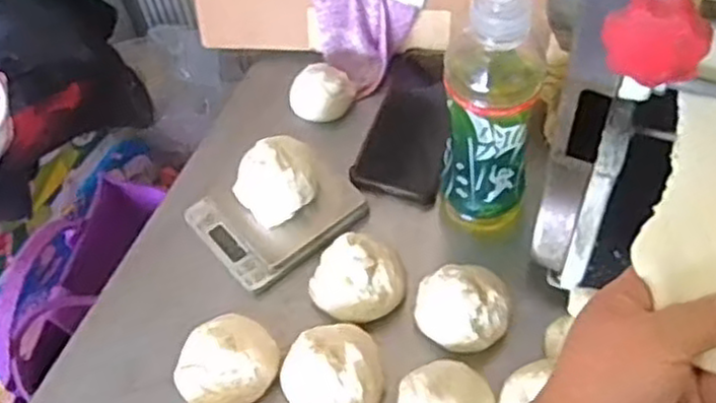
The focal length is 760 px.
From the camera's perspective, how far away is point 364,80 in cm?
73.9

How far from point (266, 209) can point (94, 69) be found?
0.44 meters

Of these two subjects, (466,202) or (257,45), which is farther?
(257,45)

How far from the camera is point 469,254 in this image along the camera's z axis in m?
0.66

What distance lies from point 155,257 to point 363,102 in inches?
9.50

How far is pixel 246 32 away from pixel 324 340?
339 mm

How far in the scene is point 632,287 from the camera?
35.6 cm

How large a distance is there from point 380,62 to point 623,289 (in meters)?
0.44

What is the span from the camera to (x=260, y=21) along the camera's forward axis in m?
0.74

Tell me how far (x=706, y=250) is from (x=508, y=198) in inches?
10.13

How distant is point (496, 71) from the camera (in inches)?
20.55

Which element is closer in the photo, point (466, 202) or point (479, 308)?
point (479, 308)

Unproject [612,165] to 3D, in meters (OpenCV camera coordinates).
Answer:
(0.157, -0.022, 0.461)

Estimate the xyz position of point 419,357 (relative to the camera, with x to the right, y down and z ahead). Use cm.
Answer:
(4.8, 12.2, 59.4)

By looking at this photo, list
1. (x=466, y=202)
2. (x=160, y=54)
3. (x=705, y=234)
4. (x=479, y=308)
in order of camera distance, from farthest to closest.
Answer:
(x=160, y=54)
(x=466, y=202)
(x=479, y=308)
(x=705, y=234)

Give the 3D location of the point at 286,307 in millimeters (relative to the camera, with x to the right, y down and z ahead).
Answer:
(-57, 84, 613)

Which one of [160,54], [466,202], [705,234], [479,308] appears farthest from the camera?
[160,54]

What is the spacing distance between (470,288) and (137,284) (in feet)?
0.91

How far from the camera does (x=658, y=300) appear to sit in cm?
35.1

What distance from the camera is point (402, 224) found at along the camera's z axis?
2.165 feet

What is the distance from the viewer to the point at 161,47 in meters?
1.06

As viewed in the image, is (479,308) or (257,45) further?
(257,45)

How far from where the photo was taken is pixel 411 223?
660mm
